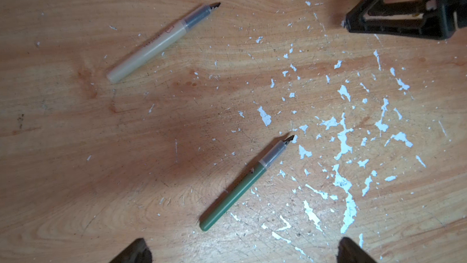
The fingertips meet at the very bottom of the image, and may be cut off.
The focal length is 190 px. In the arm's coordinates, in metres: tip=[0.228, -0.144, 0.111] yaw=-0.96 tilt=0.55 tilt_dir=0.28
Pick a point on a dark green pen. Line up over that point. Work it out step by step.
Dark green pen: pixel (241, 186)
Going straight down, the gripper lands at: (221, 198)
Offset right in the picture ~ 0.019 m
Offset up in the picture ~ 0.011 m
Picture right, in the arm's axes = (cos(yaw), sin(yaw)) = (cos(-0.96), sin(-0.96)) = (0.574, -0.819)
Picture up, in the arm's axes = (-sin(yaw), cos(yaw)) = (0.819, 0.574)
Move = offset right * picture right + offset up * picture up = 0.019 * (0.574, -0.819) + 0.011 * (0.819, 0.574) = (0.020, -0.009) m
New position = tip + move = (0.228, -0.144) + (0.020, -0.009) = (0.248, -0.153) m
Length of the move = sqrt(0.020**2 + (-0.009)**2) = 0.022 m
Lined up before the move (within 0.02 m)? 0.022 >= 0.02, so no
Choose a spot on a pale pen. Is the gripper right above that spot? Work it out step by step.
Pale pen: pixel (155, 46)
Going straight down, the gripper lands at: (221, 198)
Offset right in the picture ~ -0.060 m
Offset up in the picture ~ 0.130 m
Picture right, in the arm's axes = (cos(yaw), sin(yaw)) = (cos(-0.96), sin(-0.96)) = (0.574, -0.819)
Picture up, in the arm's axes = (-sin(yaw), cos(yaw)) = (0.819, 0.574)
Move = offset right * picture right + offset up * picture up = -0.060 * (0.574, -0.819) + 0.130 * (0.819, 0.574) = (0.072, 0.124) m
New position = tip + move = (0.228, -0.144) + (0.072, 0.124) = (0.300, -0.020) m
Length of the move = sqrt(0.072**2 + 0.124**2) = 0.143 m
Lined up (within 0.02 m)? 0.143 >= 0.02, so no
